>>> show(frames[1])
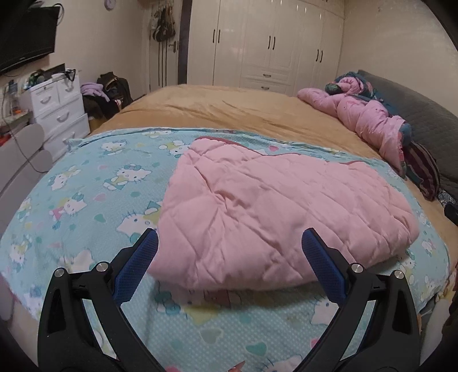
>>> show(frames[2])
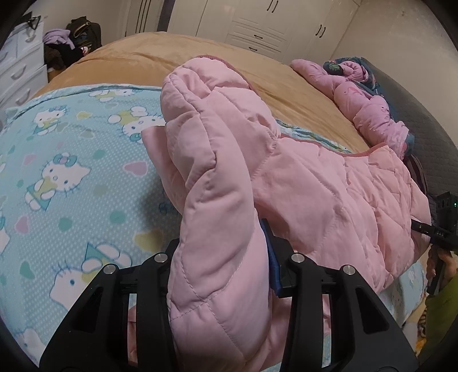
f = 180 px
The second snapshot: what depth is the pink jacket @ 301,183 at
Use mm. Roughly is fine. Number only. 115
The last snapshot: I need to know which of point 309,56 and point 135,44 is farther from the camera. point 309,56
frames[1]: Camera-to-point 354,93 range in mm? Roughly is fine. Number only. 1096
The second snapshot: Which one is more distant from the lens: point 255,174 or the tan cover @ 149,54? tan cover @ 149,54
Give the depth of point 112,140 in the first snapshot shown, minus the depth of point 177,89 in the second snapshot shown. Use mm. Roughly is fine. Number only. 394
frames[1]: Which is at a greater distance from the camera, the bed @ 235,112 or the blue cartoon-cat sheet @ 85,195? bed
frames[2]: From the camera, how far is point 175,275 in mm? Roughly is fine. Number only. 64
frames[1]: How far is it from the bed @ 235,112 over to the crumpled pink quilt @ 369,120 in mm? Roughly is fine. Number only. 829
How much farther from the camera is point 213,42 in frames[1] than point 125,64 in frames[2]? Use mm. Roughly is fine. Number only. 1471
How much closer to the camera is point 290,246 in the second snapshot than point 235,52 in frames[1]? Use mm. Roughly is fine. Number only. 1912
